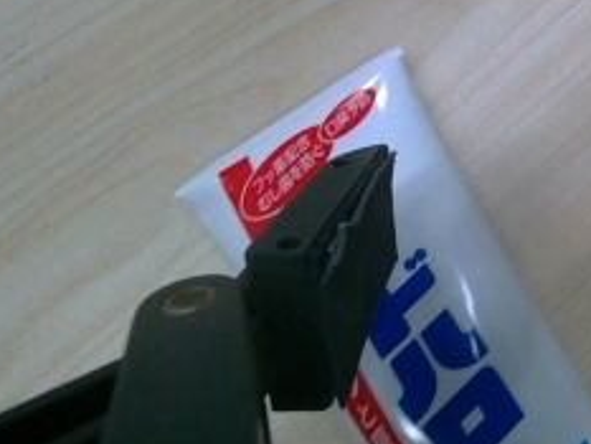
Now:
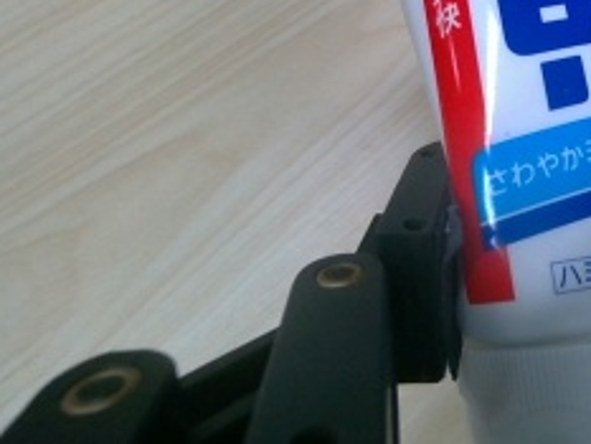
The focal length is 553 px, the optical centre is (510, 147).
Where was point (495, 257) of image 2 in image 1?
moved
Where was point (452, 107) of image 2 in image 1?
moved
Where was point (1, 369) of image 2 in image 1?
[198, 235]
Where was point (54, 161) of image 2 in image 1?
out of view
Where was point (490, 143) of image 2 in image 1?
out of view
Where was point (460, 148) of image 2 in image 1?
moved
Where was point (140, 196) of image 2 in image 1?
[345, 41]
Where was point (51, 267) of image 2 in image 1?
[245, 120]
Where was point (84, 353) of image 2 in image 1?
hidden
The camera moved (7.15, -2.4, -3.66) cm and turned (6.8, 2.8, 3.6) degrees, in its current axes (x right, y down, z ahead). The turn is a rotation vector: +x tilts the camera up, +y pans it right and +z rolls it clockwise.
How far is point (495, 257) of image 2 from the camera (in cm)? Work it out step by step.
In image 1: it moved, so can't triangulate
Estimated depth: about 8.1 cm
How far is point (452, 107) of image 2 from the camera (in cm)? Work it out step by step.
In image 1: it moved, so can't triangulate
Estimated depth: about 8.1 cm
